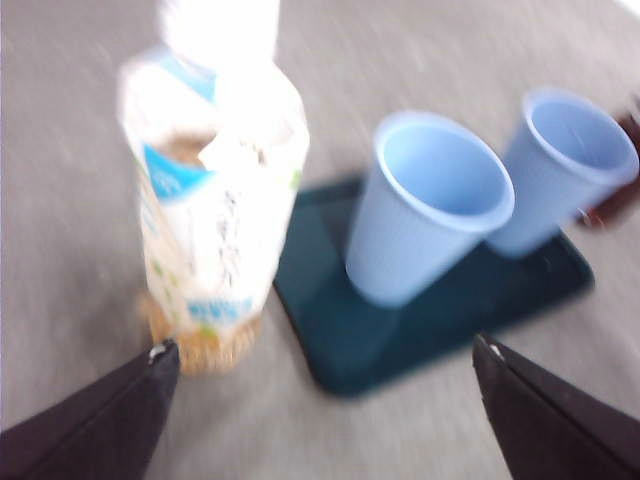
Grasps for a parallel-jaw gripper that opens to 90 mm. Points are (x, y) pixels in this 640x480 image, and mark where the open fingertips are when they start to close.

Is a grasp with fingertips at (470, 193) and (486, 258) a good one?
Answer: No

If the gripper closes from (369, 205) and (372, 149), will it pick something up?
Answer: No

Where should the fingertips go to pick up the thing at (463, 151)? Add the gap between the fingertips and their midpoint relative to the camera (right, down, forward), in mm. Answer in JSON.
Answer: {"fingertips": [[345, 190], [477, 269]], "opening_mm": 90, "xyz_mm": [49, -7, 268]}

